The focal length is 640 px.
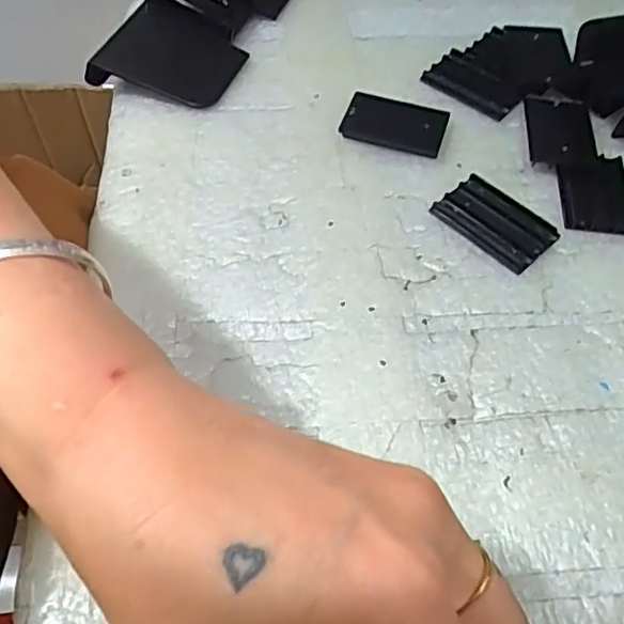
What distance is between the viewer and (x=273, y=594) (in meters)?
0.123

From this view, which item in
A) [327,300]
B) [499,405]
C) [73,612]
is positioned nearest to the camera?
[73,612]

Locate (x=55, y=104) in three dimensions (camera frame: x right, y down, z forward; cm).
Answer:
(-36.9, -29.9, 91.7)

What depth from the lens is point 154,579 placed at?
12.6 cm

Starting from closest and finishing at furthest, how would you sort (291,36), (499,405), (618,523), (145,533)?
(145,533) < (618,523) < (499,405) < (291,36)

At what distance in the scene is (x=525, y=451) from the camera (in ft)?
0.827

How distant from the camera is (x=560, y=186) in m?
0.334

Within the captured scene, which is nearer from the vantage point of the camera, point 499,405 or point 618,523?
point 618,523

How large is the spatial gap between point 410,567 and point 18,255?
0.114 metres

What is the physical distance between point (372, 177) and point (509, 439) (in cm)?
15.3

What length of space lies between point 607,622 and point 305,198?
222 millimetres

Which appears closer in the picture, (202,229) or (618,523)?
(618,523)

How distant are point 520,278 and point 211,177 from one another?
0.532 ft

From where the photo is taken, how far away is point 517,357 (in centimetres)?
27.5

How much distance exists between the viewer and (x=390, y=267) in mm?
300

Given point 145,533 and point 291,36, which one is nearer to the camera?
point 145,533

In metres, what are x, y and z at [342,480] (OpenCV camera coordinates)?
(0.007, 0.037, 0.140)

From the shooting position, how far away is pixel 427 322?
286mm

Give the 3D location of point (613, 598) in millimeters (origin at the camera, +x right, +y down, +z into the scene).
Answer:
(105, 100, 222)

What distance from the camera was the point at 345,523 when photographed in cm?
13.1

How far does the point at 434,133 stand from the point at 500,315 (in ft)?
0.388

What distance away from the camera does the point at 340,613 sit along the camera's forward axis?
4.83 inches

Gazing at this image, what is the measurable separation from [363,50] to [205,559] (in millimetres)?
348
